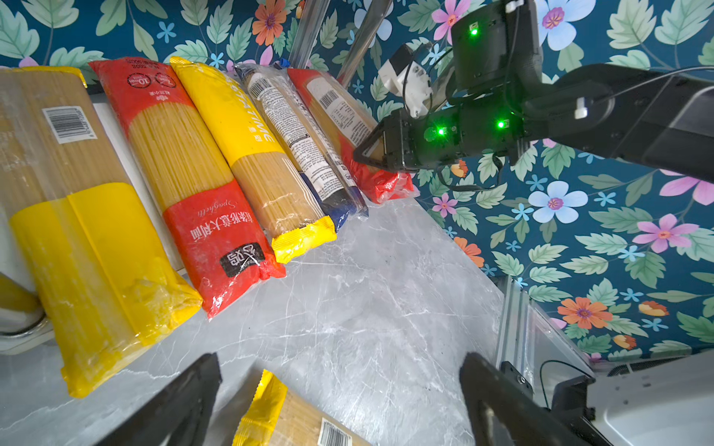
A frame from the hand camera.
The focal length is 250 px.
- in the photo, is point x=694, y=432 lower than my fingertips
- Yes
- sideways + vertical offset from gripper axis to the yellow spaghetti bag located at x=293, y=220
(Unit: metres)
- Left by 0.06 m, then down by 0.03 m
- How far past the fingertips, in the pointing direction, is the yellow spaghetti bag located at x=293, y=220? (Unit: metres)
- 0.19 m
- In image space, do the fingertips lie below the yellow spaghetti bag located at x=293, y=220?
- Yes
